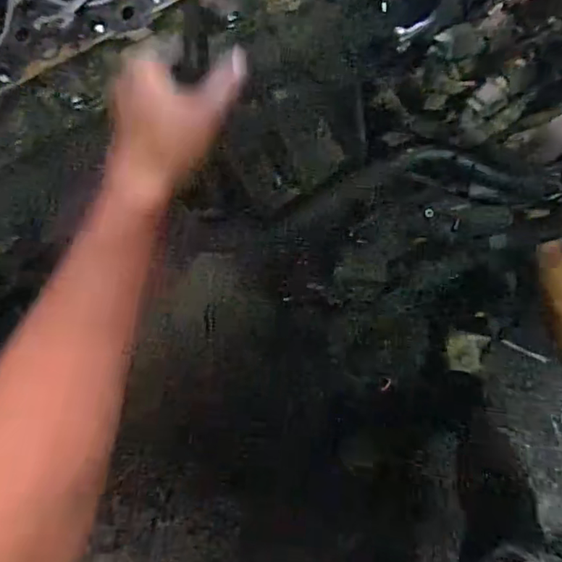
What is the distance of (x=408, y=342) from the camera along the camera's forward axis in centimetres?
70.8

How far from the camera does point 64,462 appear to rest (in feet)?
0.985

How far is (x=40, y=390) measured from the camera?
29.8 cm

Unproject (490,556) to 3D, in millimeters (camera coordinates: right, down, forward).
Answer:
(235, 296, 670)

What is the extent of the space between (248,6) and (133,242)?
284 millimetres

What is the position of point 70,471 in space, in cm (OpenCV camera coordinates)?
(-10.9, 9.3, 30.2)

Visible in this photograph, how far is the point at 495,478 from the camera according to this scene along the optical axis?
696 millimetres

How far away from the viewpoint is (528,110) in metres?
0.540

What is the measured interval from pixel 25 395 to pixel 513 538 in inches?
23.29

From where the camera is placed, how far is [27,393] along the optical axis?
295 millimetres

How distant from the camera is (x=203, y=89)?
1.115ft

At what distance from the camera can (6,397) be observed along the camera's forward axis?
0.291 meters

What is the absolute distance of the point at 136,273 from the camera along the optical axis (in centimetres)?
32.6

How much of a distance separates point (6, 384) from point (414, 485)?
0.545m

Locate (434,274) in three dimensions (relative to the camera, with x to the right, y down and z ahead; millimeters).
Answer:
(188, -17, 675)
